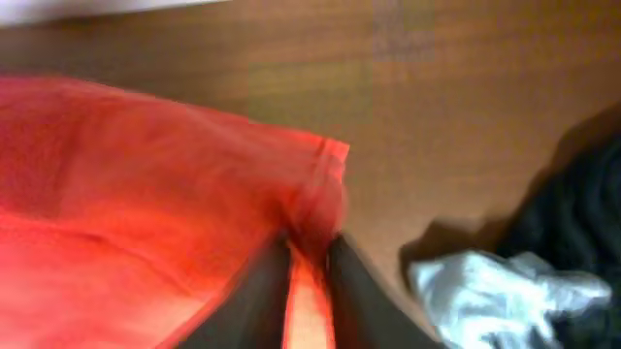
Operator: How far back from the black garment seen at [582, 213] is the point at [458, 64] along the optical axis in millimeters? Number only.
Robot: 69
Operator: Estimate the camera's range to the point at [331, 41]. (Unit: millimeters) Number only.
Robot: 435
Operator: What's the z-distance of the point at [534, 320] from the camera in millimeters? Number only.
Robot: 330
Operator: please estimate depth for the point at [512, 287]
(Unit: millimeters) Number only.
Robot: 321
